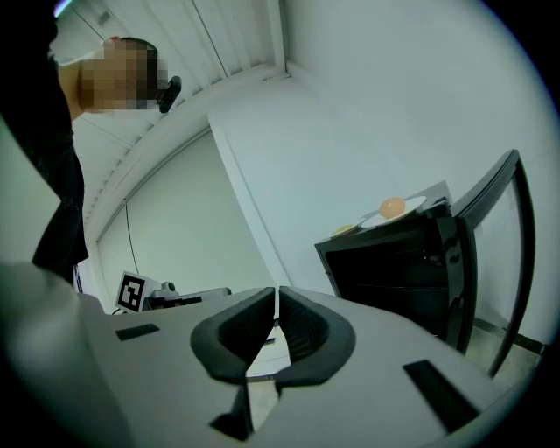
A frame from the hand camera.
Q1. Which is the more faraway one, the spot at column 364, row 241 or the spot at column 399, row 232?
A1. the spot at column 364, row 241

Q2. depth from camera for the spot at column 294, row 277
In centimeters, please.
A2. 82.5 centimetres

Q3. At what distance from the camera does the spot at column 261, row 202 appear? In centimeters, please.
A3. 89.5 centimetres

